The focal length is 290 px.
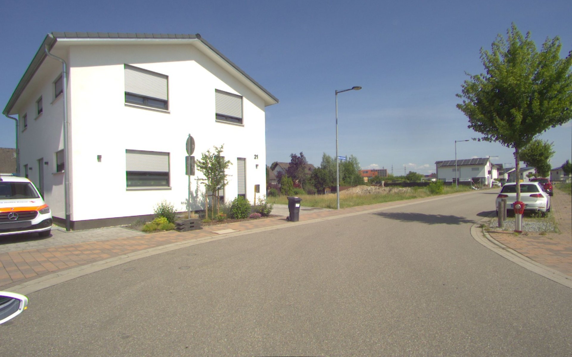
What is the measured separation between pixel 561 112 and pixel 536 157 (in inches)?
1149

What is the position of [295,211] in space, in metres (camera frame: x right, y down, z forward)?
(0.37, 1.02, 11.43)

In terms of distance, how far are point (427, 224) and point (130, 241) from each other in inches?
398

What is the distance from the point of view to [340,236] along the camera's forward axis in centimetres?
854

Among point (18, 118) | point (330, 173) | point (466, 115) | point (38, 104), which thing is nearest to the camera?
point (466, 115)

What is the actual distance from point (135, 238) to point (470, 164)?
86.8 meters

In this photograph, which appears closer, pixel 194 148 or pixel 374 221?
pixel 194 148

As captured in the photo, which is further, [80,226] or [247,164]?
[247,164]

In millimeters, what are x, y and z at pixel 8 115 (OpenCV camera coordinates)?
(-15799, -3760, 16626)

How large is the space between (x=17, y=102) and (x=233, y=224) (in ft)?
45.8

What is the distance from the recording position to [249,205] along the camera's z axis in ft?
40.9

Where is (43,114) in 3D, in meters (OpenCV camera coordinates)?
(-10.57, -2.93, 12.73)

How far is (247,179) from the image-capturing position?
15035 mm

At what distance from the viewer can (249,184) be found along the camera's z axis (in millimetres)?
15090

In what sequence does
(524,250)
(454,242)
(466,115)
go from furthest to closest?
(466,115) → (454,242) → (524,250)

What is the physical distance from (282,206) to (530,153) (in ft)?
97.8

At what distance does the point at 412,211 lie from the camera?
615 inches

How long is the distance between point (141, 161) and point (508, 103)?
1347cm

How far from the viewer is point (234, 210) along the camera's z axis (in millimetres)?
12030

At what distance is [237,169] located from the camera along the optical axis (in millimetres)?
14573

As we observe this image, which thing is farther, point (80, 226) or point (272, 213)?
point (272, 213)

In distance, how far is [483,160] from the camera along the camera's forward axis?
76.7 meters

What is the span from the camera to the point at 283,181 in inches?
2172
